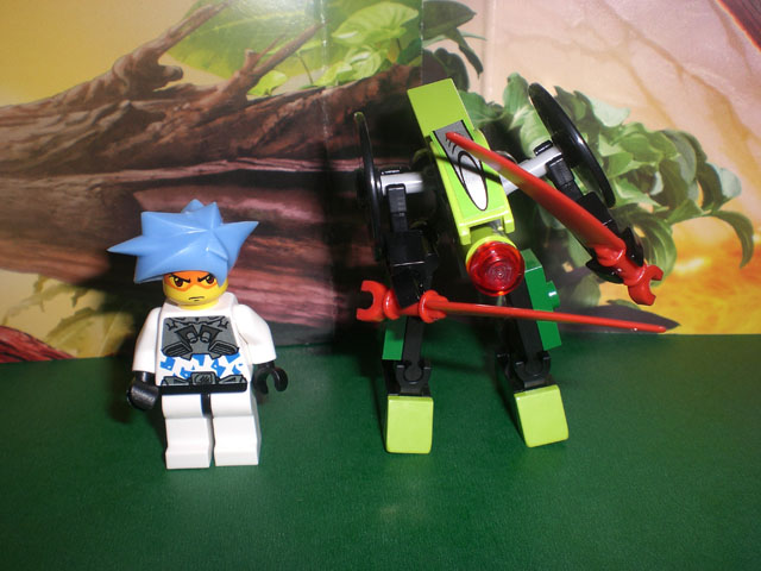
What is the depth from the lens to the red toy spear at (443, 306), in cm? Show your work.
Opposite edges: (355, 314), (665, 327)
Actual size parallel to the image plane ≈ 5.0 cm
Size in pixels = √((665 - 355)² + (327 - 314)²) = 310 px
Focal length ≈ 830 px
Distance = focal length · actual size / size in pixels = 830 · 5.0 / 310 = 13.4 cm
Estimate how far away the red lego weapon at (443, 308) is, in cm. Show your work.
Opposite edges: (355, 314), (665, 327)
Actual size parallel to the image plane ≈ 5.0 cm
Size in pixels = √((665 - 355)² + (327 - 314)²) = 310 px
Distance = focal length · actual size / size in pixels = 830 · 5.0 / 310 = 13.4 cm
